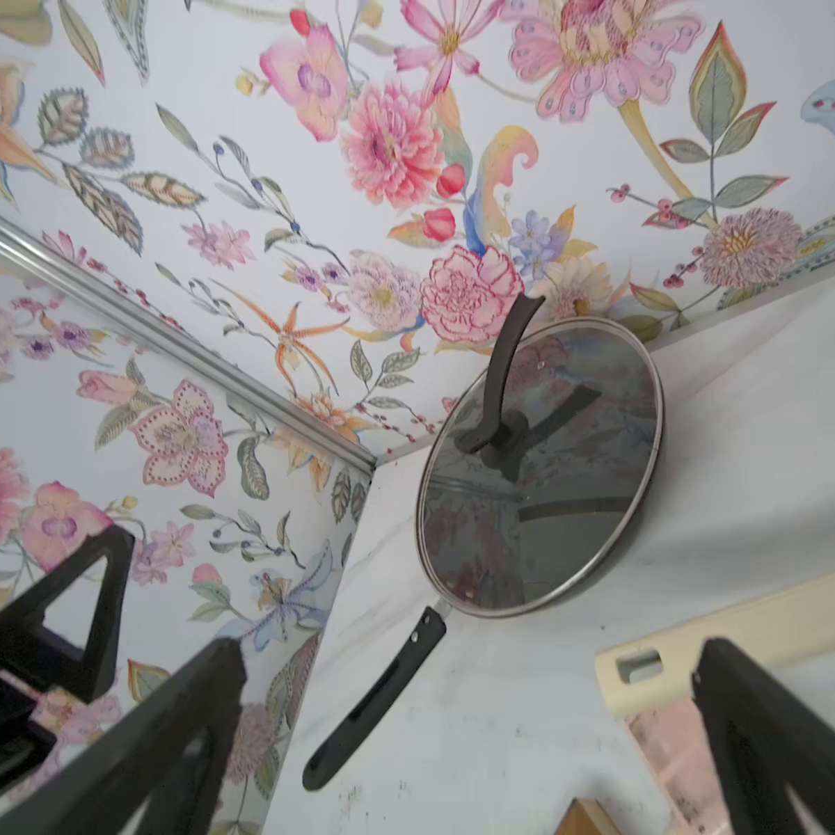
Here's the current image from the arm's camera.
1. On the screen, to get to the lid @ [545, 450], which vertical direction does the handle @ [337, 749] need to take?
up
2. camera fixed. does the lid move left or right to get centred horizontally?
left
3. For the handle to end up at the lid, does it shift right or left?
right
